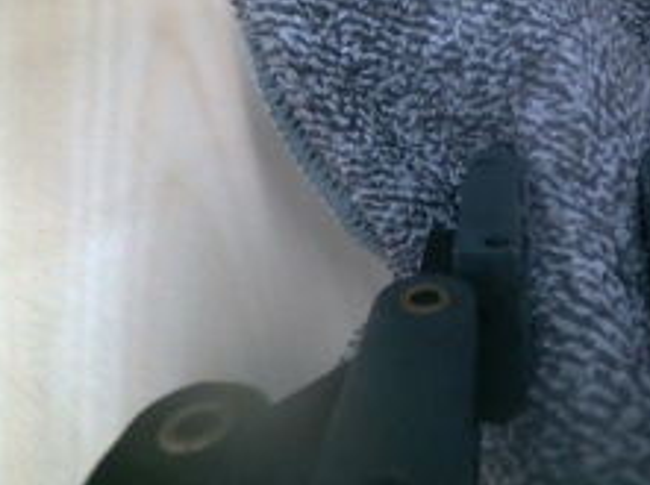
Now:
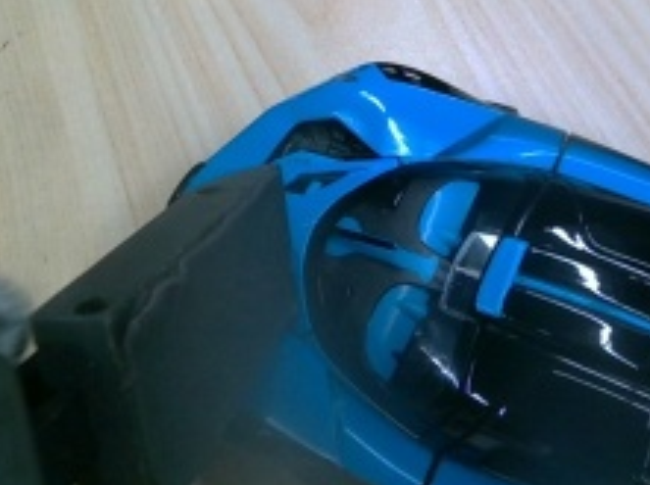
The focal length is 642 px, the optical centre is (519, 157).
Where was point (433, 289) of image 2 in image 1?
out of view
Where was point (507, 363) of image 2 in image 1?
out of view
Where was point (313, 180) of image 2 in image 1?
out of view
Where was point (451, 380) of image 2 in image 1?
out of view
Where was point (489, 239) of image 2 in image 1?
out of view
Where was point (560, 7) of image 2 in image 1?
out of view
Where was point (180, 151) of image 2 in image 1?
out of view
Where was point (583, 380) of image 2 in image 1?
out of view
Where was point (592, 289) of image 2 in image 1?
out of view
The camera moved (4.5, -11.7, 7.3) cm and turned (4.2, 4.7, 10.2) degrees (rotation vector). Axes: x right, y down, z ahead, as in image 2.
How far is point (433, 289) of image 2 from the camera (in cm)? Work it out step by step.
Same point in image 1: out of view, so can't triangulate
Depth ≈ 8.4 cm
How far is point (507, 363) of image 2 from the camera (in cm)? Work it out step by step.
Same point in image 1: out of view, so can't triangulate
Depth ≈ 7.8 cm
